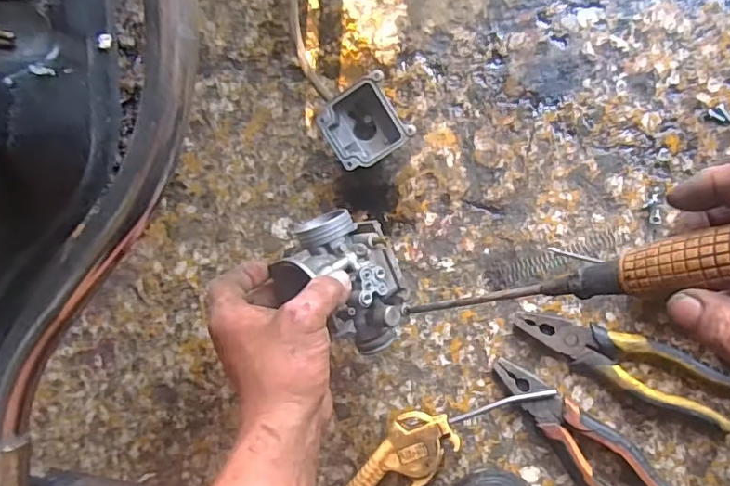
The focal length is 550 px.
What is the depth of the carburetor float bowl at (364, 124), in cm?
47.6
